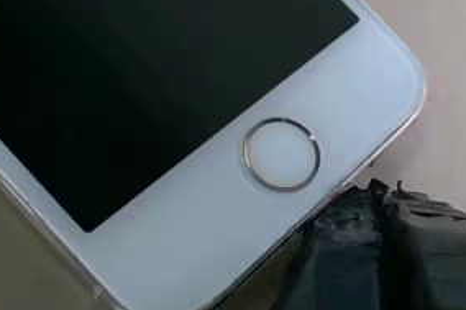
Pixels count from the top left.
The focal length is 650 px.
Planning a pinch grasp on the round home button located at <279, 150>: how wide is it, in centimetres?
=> The breadth of the round home button located at <279, 150> is about 1.1 centimetres.
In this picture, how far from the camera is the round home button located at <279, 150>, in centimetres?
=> In camera coordinates, the round home button located at <279, 150> has a depth of 9.1 centimetres.
